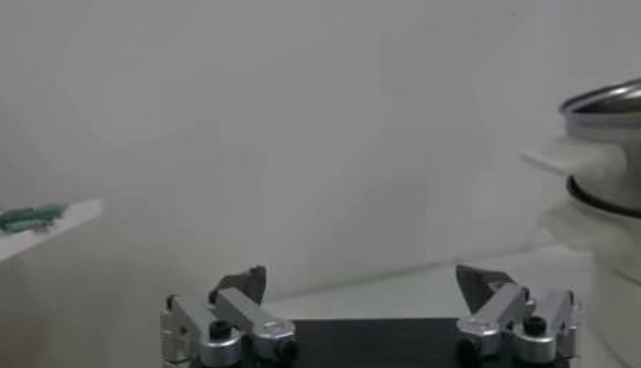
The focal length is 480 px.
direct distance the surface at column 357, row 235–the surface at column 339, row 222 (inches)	1.3
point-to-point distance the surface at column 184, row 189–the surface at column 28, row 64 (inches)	11.8
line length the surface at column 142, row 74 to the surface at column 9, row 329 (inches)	19.3
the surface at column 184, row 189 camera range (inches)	28.4
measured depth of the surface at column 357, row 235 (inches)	27.6
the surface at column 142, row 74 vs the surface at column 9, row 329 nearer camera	surface at column 142, row 74
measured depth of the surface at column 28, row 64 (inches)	28.1
